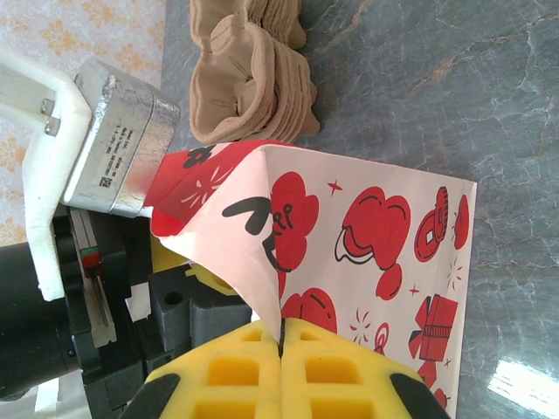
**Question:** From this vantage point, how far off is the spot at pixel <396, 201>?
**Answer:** approx. 15.0 centimeters

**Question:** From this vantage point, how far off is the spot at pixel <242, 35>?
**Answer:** approx. 31.8 centimeters

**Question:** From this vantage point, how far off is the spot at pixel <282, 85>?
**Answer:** approx. 29.8 centimeters

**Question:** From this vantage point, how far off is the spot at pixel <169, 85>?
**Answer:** approx. 63.2 centimeters

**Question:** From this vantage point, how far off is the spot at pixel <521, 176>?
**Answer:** approx. 24.3 centimeters

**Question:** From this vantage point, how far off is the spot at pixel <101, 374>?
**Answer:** approx. 11.0 centimeters

